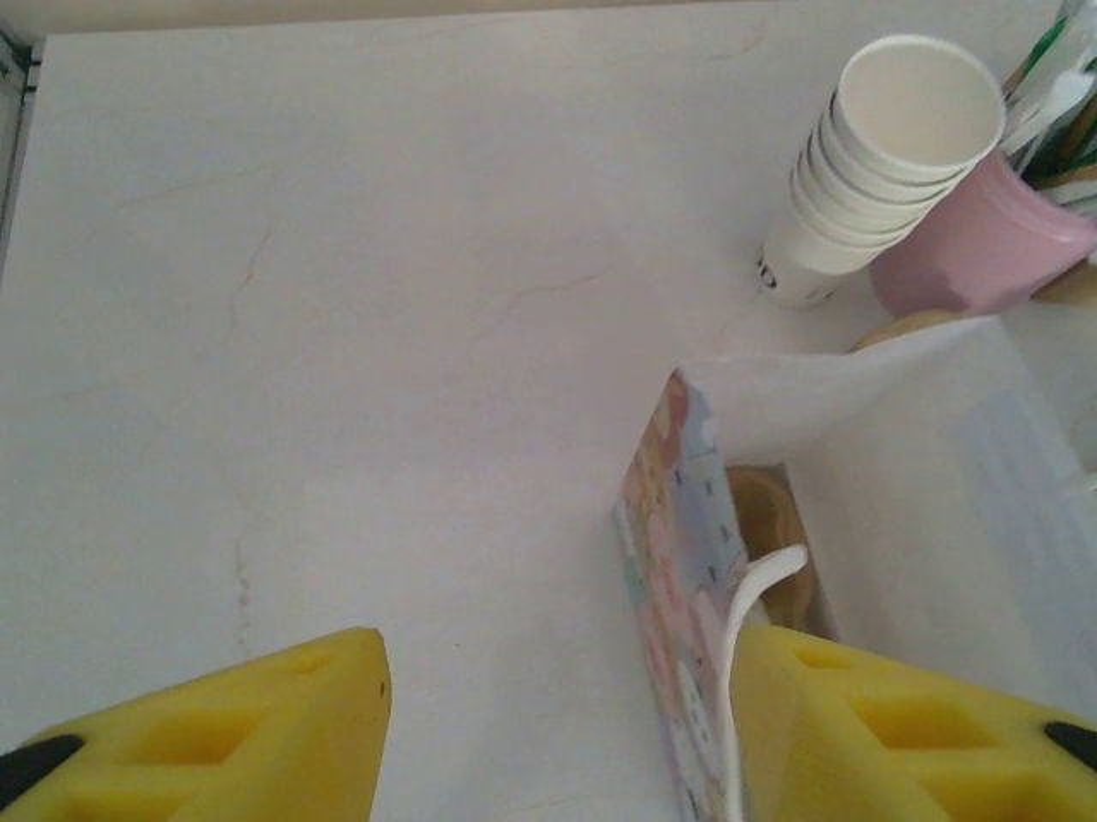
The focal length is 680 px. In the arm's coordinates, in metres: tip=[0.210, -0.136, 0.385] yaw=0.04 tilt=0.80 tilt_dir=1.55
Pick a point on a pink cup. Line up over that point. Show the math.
Pink cup: at (996, 240)
Spot straight below the gripper: (530, 659)
Error right in the image: about 0.290 m
Error up in the image: about 0.241 m
Image right, in the arm's axes = (cos(yaw), sin(yaw)) = (cos(0.04), sin(0.04)) = (0.999, 0.040)
Image up, in the arm's axes = (-sin(yaw), cos(yaw)) = (-0.040, 0.999)
Move = error right * image right + error up * image up = 0.290 * (0.999, 0.040) + 0.241 * (-0.040, 0.999) = (0.280, 0.252) m
New position = tip + move = (0.210, -0.136) + (0.280, 0.252) = (0.490, 0.116) m
Length of the move = sqrt(0.280^2 + 0.252^2) = 0.377 m
Lined up before moving (within 0.02 m)? 0.377 >= 0.02, so no
